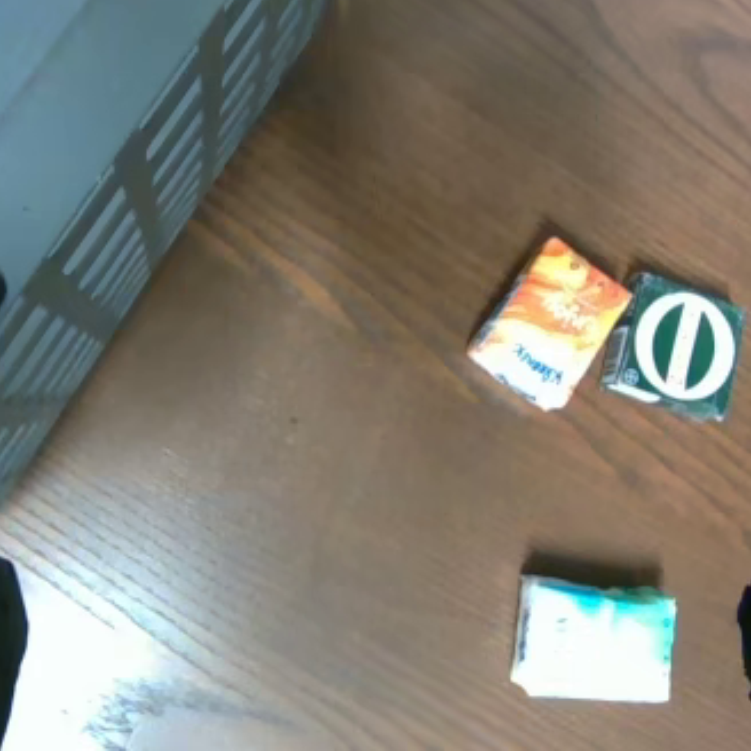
Query: Would a 12 cm slot accommodate the orange packet widthwise?
Result: Yes
Query: wondering how long the orange packet is
Answer in cm. Digits only.
Result: 7.4
Query: Camera-wise, the grey basket or the orange packet, which is closer?
Result: grey basket
